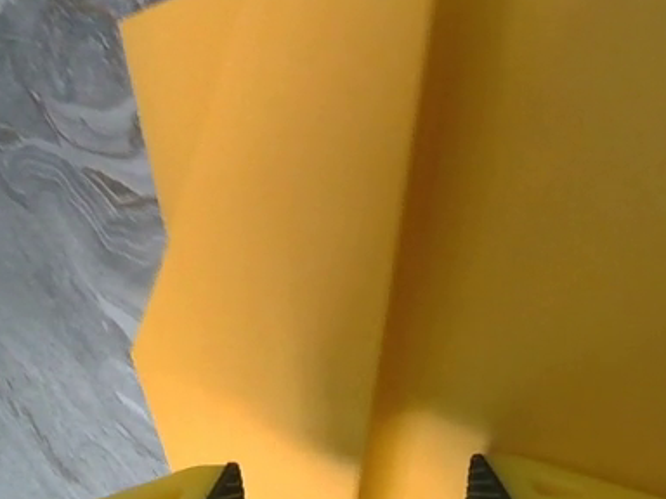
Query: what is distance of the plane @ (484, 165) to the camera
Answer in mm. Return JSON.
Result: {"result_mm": 77}
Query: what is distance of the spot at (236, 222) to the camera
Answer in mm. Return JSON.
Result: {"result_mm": 102}
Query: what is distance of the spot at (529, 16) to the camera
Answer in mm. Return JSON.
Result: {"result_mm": 70}
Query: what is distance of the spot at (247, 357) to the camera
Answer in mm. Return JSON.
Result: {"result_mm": 108}
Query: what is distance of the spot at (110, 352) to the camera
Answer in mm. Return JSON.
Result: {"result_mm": 169}
